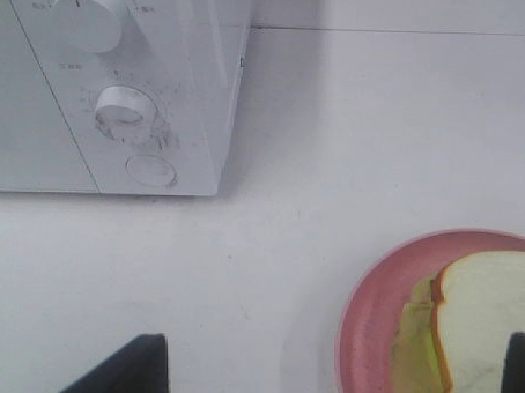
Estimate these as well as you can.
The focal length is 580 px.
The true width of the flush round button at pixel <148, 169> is 3.5 centimeters.
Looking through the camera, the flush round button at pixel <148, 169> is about 43.4 centimeters away.
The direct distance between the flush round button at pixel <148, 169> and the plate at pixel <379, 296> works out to 19.6 centimeters.
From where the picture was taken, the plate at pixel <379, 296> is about 41.2 centimeters away.
